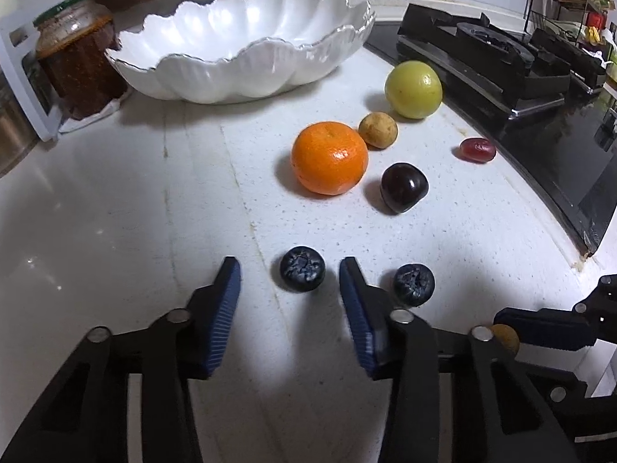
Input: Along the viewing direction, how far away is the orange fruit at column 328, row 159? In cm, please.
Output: 14.8
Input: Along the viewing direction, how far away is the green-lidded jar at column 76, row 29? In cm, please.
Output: 19.0
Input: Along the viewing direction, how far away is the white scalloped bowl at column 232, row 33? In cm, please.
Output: 35.0
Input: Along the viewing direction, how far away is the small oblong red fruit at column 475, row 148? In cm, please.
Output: 17.5
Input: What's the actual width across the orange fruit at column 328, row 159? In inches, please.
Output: 1.7
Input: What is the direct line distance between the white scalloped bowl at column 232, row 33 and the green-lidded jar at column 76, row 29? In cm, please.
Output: 22.0
